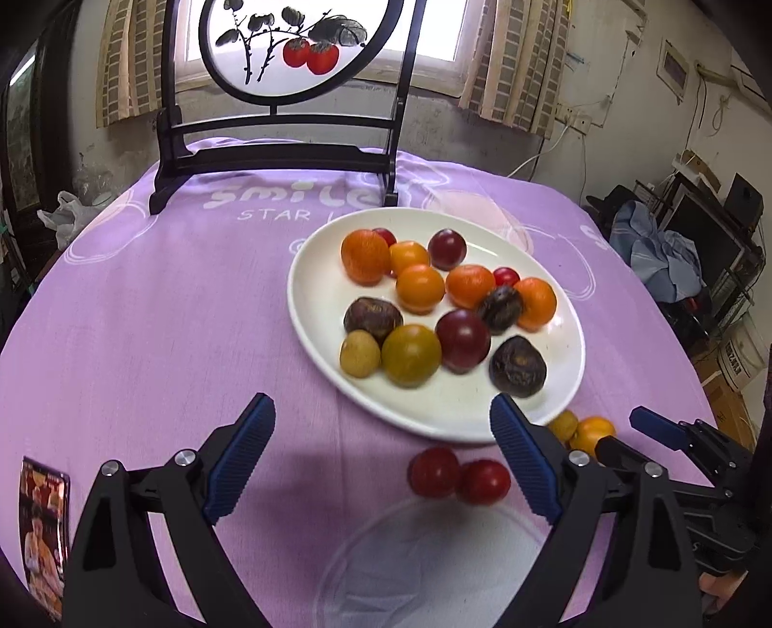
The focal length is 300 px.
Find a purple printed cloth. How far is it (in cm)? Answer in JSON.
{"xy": [154, 330], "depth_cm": 19.1}
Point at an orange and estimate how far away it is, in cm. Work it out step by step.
Location: (363, 249)
Edge pixels: (361, 229), (368, 285)
Apparent size = √((368 - 361)² + (285 - 229)²) = 56 px
Real size ≈ 4.7 cm
Depth = focal length × real size / apparent size = 300 × 4.7 / 56 = 25.2 cm
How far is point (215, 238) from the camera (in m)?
0.274
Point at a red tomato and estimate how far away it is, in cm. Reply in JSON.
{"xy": [435, 469], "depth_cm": 14.3}
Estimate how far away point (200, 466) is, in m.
0.066
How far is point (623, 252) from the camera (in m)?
0.771
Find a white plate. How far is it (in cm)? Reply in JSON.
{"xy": [448, 408], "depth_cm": 18.6}
